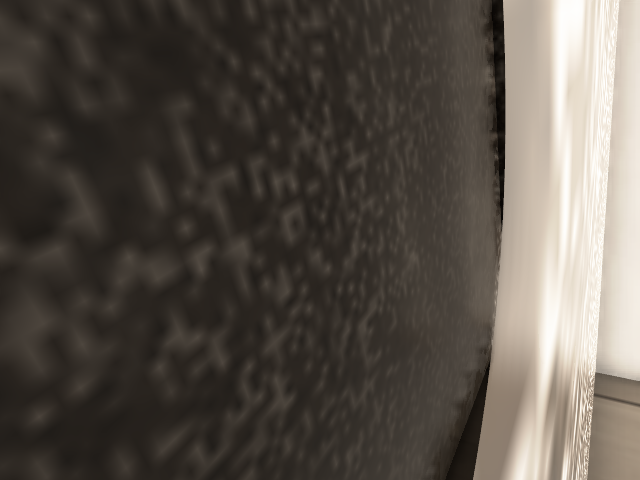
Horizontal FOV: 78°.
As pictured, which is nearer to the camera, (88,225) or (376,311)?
(88,225)

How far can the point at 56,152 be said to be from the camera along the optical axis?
13.6 centimetres

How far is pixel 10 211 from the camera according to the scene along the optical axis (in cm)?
12.6

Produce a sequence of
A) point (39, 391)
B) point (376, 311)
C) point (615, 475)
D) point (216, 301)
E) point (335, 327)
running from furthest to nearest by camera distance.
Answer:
point (615, 475), point (376, 311), point (335, 327), point (216, 301), point (39, 391)

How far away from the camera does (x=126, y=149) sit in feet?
0.51

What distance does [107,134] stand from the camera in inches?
5.87

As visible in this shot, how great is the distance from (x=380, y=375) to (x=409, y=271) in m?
0.10

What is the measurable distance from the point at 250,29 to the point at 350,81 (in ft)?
0.32

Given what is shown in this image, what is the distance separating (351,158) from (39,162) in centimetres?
19.8

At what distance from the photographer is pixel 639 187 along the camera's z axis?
0.49m

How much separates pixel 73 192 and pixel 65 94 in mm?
34

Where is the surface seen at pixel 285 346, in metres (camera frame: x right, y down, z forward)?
(-0.021, 0.064, 0.240)

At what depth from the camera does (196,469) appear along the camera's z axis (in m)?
0.19

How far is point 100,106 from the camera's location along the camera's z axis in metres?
0.15

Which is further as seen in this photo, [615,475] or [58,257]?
[615,475]

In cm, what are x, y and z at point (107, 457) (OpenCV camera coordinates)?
(-8.3, 8.5, 15.6)

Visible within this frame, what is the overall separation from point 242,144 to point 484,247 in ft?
1.68

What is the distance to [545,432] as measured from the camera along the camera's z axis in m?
0.04

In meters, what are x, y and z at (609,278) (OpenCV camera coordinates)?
(0.403, 0.054, 0.553)

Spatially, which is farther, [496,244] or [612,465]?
[496,244]

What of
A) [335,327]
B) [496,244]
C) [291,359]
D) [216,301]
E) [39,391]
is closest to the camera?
[39,391]

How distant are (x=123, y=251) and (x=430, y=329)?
362 mm

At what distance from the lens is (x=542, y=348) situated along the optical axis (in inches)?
1.32
